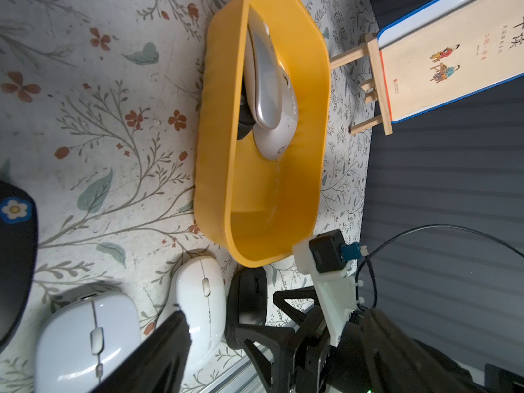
Along the tool's pointing axis, how far past the tip is the white mouse at [196, 287]? In millimeters, please. about 82 mm
how far is the flower sticker at [13, 209] in front of gripper along the direction its pointing
In millimeters, please. about 36 mm
how much do we translate the arm in the plane perpendicular to the gripper's axis to target the flower sticker at [13, 209]
In millimeters, please. 134 mm to the left / 32 mm up
need to line the fingers up with the black mouse at [247, 302], which way, left or right? left
Operator question: is the white mouse at [196, 287] to the gripper's left in this view? yes
What's the distance to the black mouse at [247, 302] from the camera position? In millimeters, please. about 259 mm
